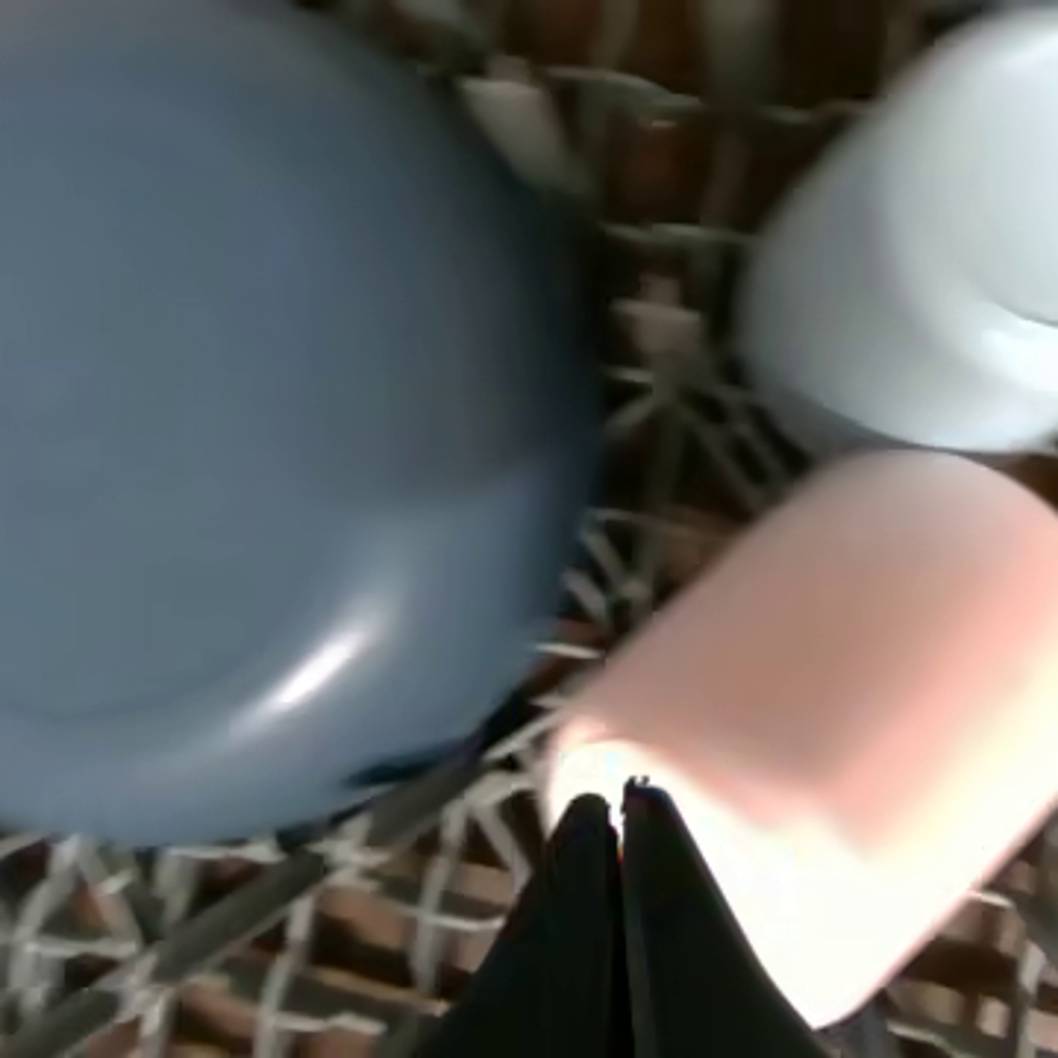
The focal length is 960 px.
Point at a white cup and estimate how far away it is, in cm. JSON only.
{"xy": [1012, 248], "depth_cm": 14.1}
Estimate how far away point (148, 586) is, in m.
0.18
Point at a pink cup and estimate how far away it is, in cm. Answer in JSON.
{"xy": [871, 695], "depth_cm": 14.5}
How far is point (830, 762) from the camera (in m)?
0.14
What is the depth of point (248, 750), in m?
0.19
